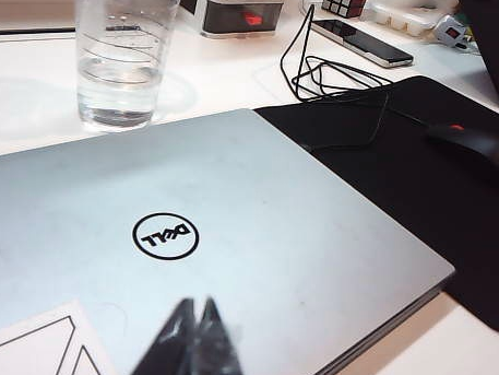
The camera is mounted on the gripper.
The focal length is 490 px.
**Question:** Turn the image a quarter turn anticlockwise: which of the cup or the laptop is then nearer the right-hand edge?
**Answer:** The laptop

**Question:** Suppose a haze effect is added that grows stronger toward the bottom of the picture; which of the laptop or the cup looks hazier?
**Answer:** The laptop

